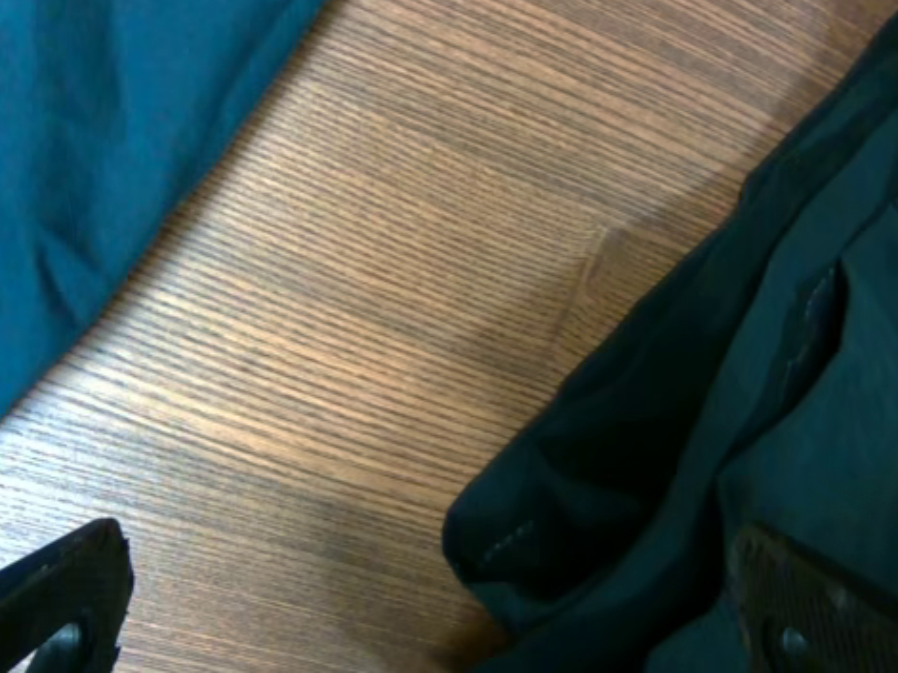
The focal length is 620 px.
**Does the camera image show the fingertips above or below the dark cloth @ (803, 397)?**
below

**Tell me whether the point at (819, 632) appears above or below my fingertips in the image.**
below

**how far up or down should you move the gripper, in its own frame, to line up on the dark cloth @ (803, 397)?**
down by 2.6 centimeters

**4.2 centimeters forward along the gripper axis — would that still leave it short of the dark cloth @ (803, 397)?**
yes

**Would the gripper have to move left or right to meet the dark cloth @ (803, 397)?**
right

